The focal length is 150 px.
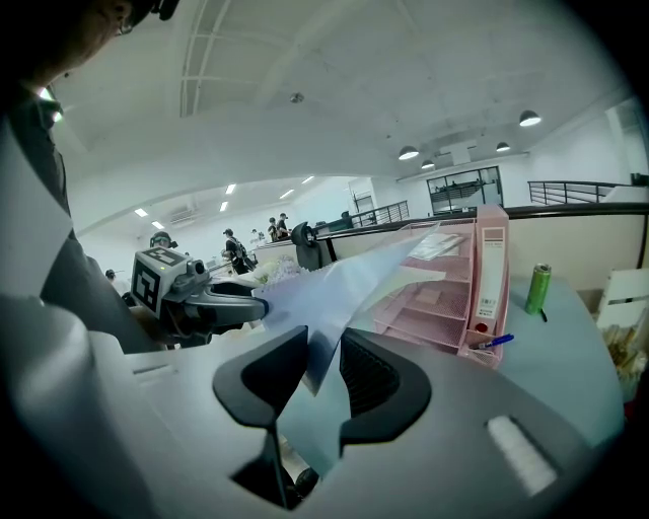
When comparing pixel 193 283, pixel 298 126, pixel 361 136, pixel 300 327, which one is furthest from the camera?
pixel 361 136

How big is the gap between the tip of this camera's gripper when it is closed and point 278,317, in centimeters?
6.3

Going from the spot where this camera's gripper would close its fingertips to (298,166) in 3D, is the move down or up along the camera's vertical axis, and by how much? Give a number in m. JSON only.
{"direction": "up", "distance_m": 1.854}

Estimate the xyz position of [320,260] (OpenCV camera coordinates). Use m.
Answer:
(-0.028, 0.041, 0.921)

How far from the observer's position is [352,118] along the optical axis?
2.80m

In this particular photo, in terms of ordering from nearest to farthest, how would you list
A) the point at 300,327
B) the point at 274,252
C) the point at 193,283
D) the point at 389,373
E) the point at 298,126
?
the point at 389,373, the point at 300,327, the point at 193,283, the point at 274,252, the point at 298,126

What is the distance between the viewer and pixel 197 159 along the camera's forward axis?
1686 mm

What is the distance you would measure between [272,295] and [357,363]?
0.12 m

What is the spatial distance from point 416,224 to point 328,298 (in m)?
0.57

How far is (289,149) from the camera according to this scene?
261.1cm

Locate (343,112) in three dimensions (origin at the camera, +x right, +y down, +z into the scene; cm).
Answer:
(38.4, -306.0, 259.9)

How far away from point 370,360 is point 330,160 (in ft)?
13.02

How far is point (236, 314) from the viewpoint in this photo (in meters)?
0.16

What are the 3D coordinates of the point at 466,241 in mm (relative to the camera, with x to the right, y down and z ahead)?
(376, -30, 320)

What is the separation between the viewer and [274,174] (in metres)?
2.66

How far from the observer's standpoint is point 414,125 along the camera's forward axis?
126.15 inches

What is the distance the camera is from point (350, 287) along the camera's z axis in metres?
0.12

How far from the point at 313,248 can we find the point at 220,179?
7.322 ft

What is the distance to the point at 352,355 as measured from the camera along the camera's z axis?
0.08m

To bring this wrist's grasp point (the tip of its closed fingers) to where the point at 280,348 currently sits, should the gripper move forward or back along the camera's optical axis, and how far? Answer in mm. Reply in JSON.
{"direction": "back", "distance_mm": 35}

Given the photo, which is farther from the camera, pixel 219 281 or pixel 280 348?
pixel 219 281

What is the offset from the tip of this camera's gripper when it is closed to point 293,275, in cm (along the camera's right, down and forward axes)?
(-8.0, 0.7, 30.3)

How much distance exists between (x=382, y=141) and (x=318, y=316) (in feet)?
17.04

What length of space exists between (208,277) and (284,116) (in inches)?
130.82

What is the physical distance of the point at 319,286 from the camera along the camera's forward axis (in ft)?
0.41

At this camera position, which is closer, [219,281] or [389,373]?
[389,373]

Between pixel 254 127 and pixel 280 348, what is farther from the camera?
pixel 254 127
